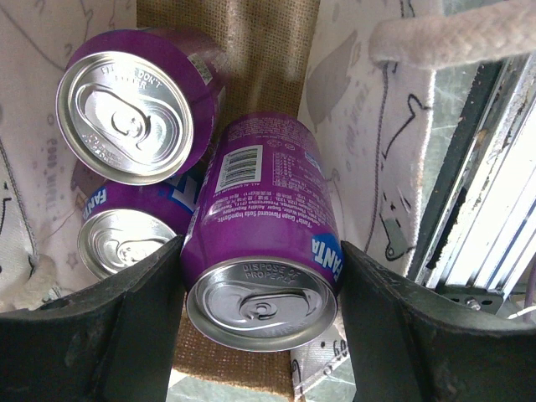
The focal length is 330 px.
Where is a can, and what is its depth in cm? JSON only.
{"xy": [260, 201], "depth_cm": 11.7}
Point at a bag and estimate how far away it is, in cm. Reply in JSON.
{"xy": [356, 126], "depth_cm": 14.0}
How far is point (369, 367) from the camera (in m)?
0.089
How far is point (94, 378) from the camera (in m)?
0.069
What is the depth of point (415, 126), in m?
0.100
